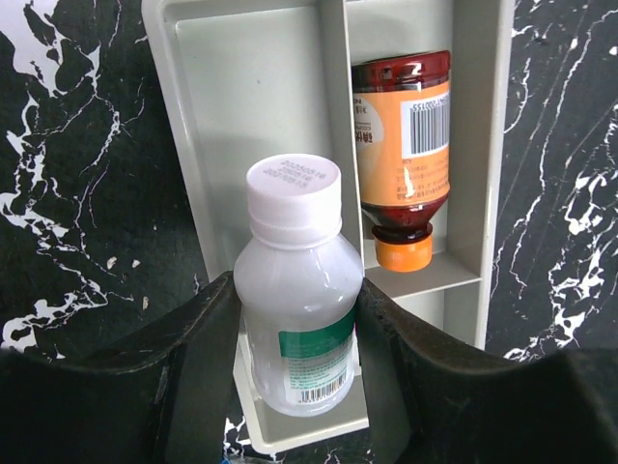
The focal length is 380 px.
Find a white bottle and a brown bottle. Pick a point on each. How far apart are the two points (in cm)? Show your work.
White bottle: pixel (296, 271), depth ≈ 11.7 cm
Brown bottle: pixel (402, 94), depth ≈ 14.5 cm
Gap in the image plane ≈ 7.7 cm
Depth gap = 14.5 − 11.7 = 2.8 cm
Straight-line distance = √(gap in the image plane² + depth gap²) = √(7.7² + 2.8²) = 8.2 cm
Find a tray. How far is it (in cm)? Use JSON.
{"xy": [254, 72], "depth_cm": 17.1}
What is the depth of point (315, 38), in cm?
17.1
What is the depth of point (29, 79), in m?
0.156
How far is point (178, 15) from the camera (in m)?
0.155
